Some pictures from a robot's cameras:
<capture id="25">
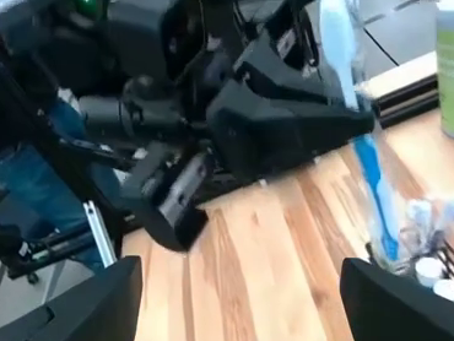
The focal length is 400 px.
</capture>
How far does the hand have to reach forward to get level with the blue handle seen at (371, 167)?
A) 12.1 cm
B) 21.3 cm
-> A) 12.1 cm
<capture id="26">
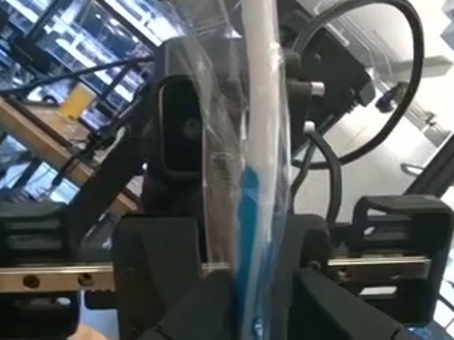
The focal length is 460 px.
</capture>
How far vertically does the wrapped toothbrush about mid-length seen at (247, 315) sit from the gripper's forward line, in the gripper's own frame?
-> Down by 0.3 cm.
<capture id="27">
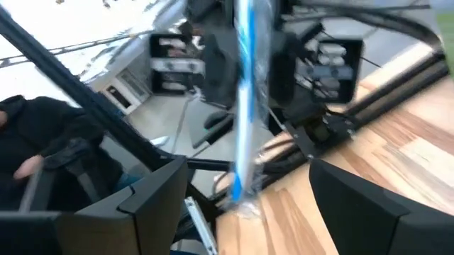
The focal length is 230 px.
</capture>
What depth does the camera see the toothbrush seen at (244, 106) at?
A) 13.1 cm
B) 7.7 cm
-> A) 13.1 cm
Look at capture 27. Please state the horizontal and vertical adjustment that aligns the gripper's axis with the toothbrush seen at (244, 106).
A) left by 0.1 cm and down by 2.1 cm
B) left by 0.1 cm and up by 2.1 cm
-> B) left by 0.1 cm and up by 2.1 cm
